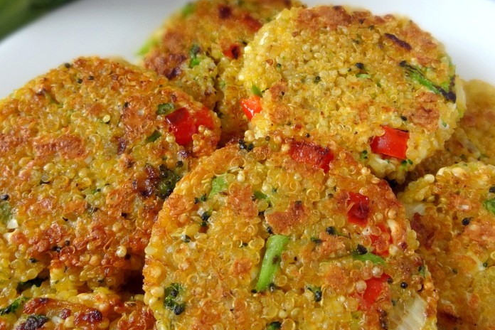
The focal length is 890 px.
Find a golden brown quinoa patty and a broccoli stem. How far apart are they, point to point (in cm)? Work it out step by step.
Golden brown quinoa patty: at (289, 287), depth ≈ 18.0 cm
Broccoli stem: at (271, 261), depth ≈ 18.2 cm
Difference across the image ≈ 0.6 cm
Depth difference = 18.2 − 18.0 = 0.2 cm
Straight-line distance = √(difference across the image² + depth difference²) = √(0.6² + 0.2²) = 0.6 cm
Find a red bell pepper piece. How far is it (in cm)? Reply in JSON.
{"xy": [188, 123], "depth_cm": 20.8}
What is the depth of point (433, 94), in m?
0.206
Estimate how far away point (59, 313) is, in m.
0.186
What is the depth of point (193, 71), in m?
0.227
